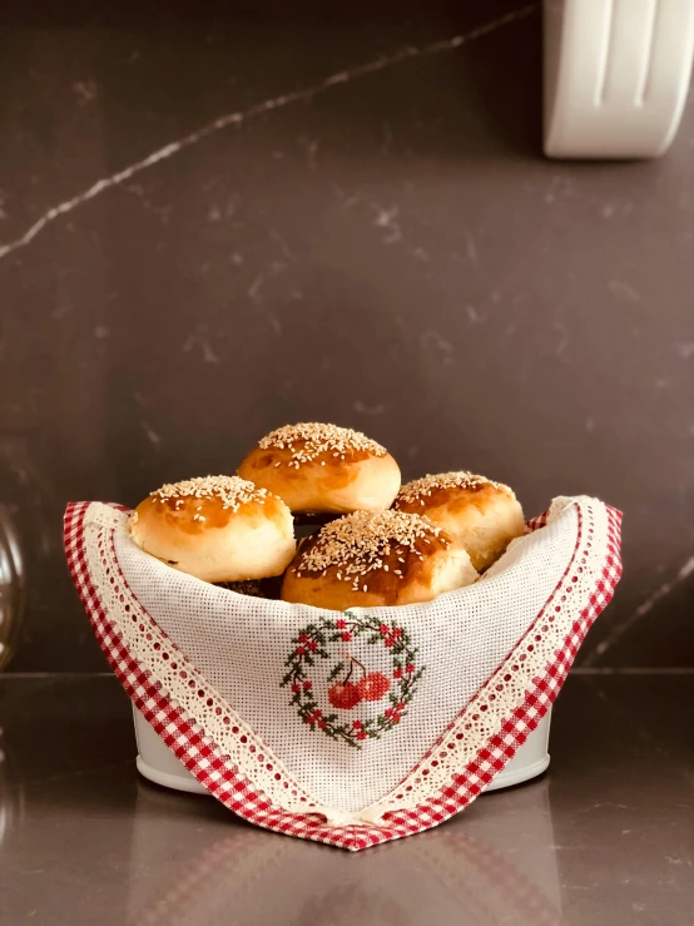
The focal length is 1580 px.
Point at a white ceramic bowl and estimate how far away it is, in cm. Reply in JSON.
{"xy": [182, 780], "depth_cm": 79.8}
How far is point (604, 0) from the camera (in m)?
0.88
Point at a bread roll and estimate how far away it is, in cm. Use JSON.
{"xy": [375, 561], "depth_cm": 78.2}
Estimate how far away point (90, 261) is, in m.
1.00
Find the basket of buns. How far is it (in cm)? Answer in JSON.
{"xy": [340, 630], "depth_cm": 75.1}
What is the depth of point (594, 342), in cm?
100.7
